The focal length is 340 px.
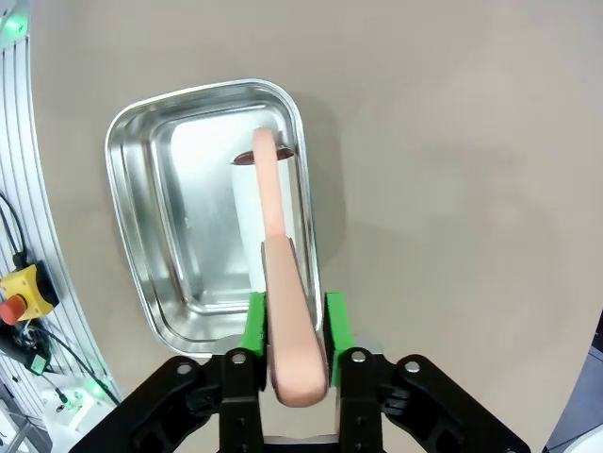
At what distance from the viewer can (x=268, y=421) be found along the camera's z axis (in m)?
0.34

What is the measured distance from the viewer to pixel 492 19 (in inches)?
8.34

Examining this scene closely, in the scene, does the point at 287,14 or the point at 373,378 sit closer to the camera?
the point at 373,378

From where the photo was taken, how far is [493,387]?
1.068ft

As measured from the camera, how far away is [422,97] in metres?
0.24

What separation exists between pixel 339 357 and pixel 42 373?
27.28 inches

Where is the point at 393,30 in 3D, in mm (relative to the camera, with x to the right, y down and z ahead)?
(68, -152, 220)

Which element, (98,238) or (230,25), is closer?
(230,25)

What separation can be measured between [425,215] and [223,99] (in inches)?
6.98

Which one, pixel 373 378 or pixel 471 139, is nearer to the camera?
pixel 373 378

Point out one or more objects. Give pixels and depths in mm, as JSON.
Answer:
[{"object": "steel pan", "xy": [142, 217], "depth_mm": 233}, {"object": "pink roller handle", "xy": [281, 284], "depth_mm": 141}]

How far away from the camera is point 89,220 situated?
10.48 inches

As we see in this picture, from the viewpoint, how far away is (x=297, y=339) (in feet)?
0.36

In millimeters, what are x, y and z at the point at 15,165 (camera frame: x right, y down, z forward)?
(-447, -104, 390)

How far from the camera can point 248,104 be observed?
0.760 ft

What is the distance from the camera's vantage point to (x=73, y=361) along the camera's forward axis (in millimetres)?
499

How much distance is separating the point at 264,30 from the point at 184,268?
20.0 cm

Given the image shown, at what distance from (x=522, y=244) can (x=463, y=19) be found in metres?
0.20
